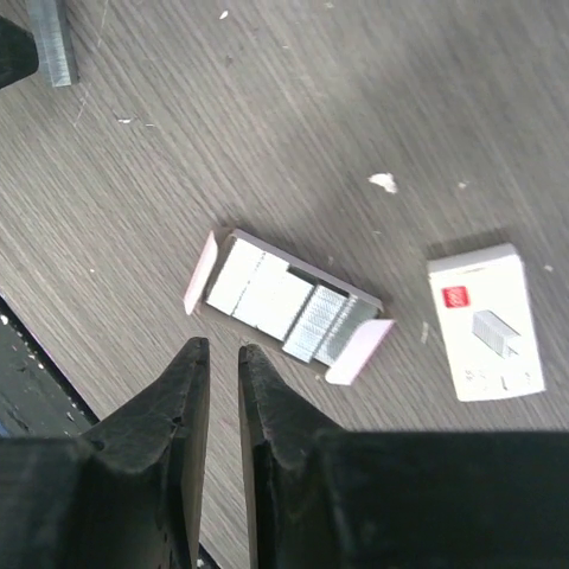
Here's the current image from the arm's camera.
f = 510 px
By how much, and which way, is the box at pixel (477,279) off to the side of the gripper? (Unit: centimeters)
right by 8.9

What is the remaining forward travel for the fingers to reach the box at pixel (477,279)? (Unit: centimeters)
3.5

